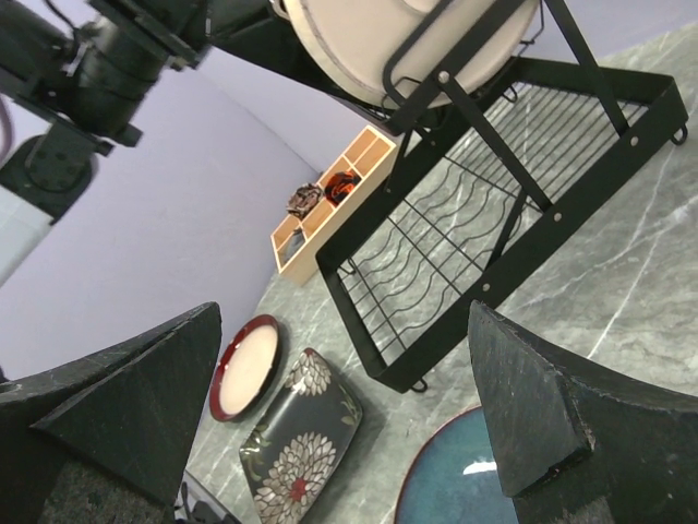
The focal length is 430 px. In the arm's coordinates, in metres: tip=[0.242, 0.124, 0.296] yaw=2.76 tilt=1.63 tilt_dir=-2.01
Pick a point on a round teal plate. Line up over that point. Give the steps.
Round teal plate: pixel (452, 483)
Going straight down, the gripper lands at: (646, 500)
Offset right in the image ≈ -0.143 m
Offset up in the image ≈ 0.037 m
Image right, in the arm's axes = (cos(yaw), sin(yaw)) = (cos(2.76), sin(2.76)) = (-0.928, 0.372)
Image up, in the arm's axes = (-sin(yaw), cos(yaw)) = (-0.372, -0.928)
Move = offset right * image right + offset up * image up = -0.143 * (-0.928, 0.372) + 0.037 * (-0.372, -0.928) = (0.119, -0.088) m
Goal = tip + move = (0.242, 0.124) + (0.119, -0.088) = (0.361, 0.036) m
Distance to move = sqrt(0.119^2 + (-0.088)^2) = 0.148 m
Already lined up (within 0.02 m)? 0.148 >= 0.02, so no
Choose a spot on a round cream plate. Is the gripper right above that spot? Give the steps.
Round cream plate: pixel (350, 37)
Going straight down, the gripper lands at: (646, 500)
Offset right in the image ≈ 0.010 m (measured parallel to the ground, though from here the point appears left of the landing spot)
Offset up in the image ≈ 0.233 m
Image right, in the arm's axes = (cos(yaw), sin(yaw)) = (cos(2.76), sin(2.76)) = (-0.928, 0.372)
Image up, in the arm's axes = (-sin(yaw), cos(yaw)) = (-0.372, -0.928)
Move = offset right * image right + offset up * image up = 0.010 * (-0.928, 0.372) + 0.233 * (-0.372, -0.928) = (-0.096, -0.213) m
Goal = tip + move = (0.242, 0.124) + (-0.096, -0.213) = (0.146, -0.089) m
Distance to move = sqrt((-0.096)^2 + (-0.213)^2) = 0.234 m
Lined up (within 0.02 m)? 0.234 >= 0.02, so no
